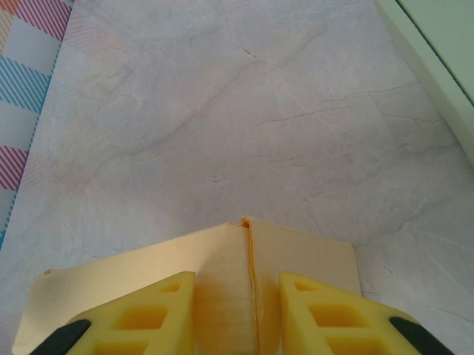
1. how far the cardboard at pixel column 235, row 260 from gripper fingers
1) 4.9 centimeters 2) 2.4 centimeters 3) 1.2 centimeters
3
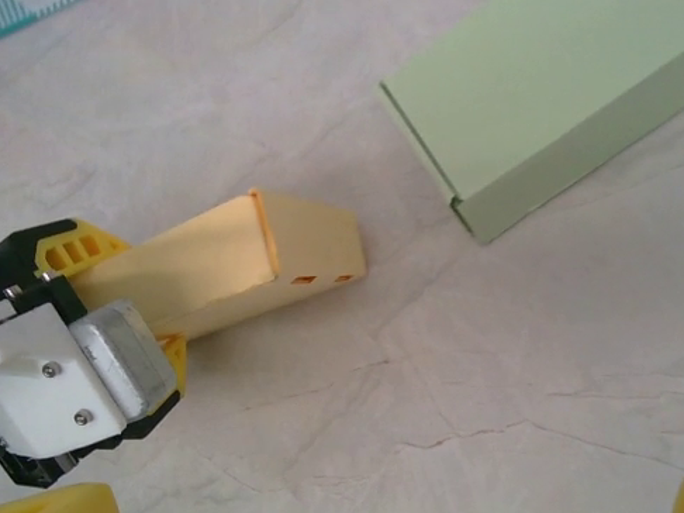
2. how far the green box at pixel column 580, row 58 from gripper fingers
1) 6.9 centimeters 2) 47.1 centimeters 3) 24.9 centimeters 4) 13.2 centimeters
3
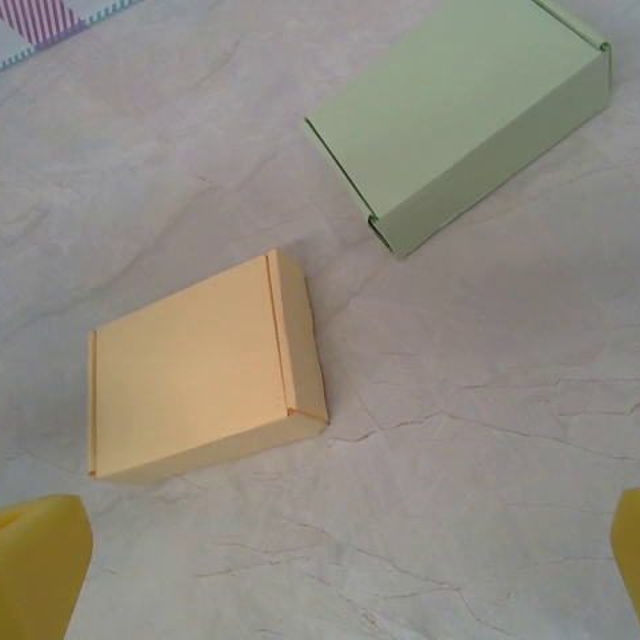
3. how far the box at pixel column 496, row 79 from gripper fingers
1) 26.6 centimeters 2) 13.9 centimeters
1
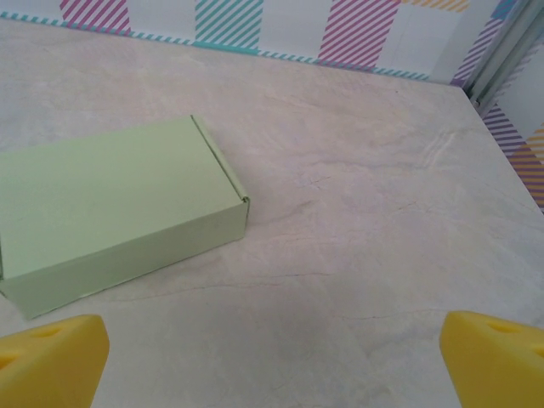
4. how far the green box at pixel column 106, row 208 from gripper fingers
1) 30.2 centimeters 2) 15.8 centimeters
2
